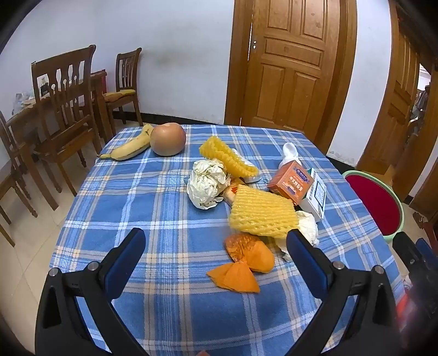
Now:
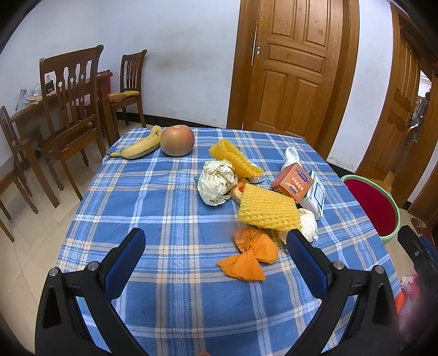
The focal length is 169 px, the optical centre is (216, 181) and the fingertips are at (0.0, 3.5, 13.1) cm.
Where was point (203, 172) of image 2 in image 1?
[193, 174]
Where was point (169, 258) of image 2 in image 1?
[157, 268]
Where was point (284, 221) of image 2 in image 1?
[280, 228]
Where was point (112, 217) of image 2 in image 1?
[100, 223]
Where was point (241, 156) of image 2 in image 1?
[233, 155]
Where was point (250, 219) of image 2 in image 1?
[242, 226]
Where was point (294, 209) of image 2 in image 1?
[292, 212]
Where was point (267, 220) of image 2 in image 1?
[261, 227]
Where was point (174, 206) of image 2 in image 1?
[163, 210]
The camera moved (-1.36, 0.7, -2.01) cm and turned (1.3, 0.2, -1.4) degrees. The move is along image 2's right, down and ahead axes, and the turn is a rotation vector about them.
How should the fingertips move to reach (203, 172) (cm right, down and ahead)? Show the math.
Match in image 1: (193, 174)
Lens distortion: too large to triangulate
Depth: about 24.6 cm
Right of the camera = (x - centre x) * depth / focal length = (203 - 216) * 24.6 / 169 = -1.9 cm
Down from the camera = (y - centre y) * depth / focal length = (172 - 181) * 24.6 / 169 = -1.3 cm
From the fingertips = (right, down, depth) - fingertips = (-1.9, -1.3, 24.6) - (0.0, 3.5, 13.1) = (-1.9, -4.8, 11.5) cm
Between the fingers? no
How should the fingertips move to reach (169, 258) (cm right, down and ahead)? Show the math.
Match in image 1: (157, 268)
Lens distortion: too large to triangulate
Depth: about 18.2 cm
Right of the camera: about -5.7 cm
Down from the camera: about 9.3 cm
From the fingertips = (right, down, depth) - fingertips = (-5.7, 9.3, 18.2) - (0.0, 3.5, 13.1) = (-5.7, 5.8, 5.1) cm
Between the fingers? no
